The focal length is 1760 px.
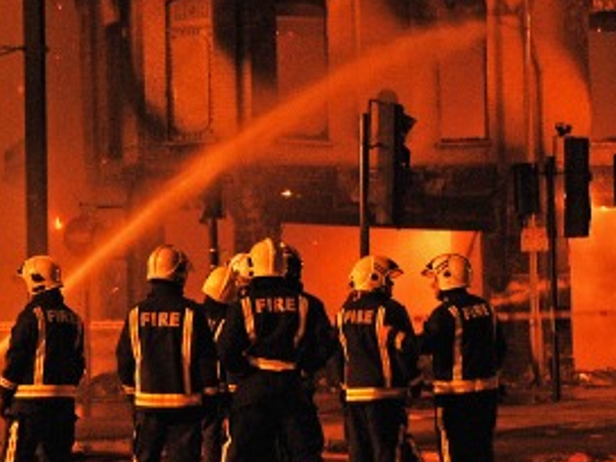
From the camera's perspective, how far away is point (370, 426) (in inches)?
502

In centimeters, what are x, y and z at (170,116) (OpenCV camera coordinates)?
(-280, -234, 3580)

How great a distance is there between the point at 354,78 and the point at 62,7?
1645 cm

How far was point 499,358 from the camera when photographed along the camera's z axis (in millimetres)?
12865

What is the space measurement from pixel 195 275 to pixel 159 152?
8.72 feet

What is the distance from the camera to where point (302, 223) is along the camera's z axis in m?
35.5

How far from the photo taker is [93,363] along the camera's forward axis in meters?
34.7

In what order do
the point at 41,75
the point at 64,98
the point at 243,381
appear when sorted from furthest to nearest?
the point at 64,98 > the point at 41,75 > the point at 243,381

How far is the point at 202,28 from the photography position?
35.7 m

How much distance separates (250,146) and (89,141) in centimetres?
659

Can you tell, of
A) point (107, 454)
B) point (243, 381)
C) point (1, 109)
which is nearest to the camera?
point (243, 381)

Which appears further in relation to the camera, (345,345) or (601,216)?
(601,216)

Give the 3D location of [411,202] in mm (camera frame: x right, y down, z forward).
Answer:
(2137, -591, 36519)

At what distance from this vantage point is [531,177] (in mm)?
26778

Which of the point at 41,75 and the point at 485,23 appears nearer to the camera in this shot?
the point at 41,75

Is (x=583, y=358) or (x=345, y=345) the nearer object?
(x=345, y=345)

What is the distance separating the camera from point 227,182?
35132 mm

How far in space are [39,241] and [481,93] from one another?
14159 mm

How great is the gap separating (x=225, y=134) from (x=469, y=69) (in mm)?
5449

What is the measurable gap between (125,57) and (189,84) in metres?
2.22

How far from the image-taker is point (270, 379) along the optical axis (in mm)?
11482

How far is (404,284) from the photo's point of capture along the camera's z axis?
1431 inches

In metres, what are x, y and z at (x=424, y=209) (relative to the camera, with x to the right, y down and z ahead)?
(2.42, -0.45, 36.50)
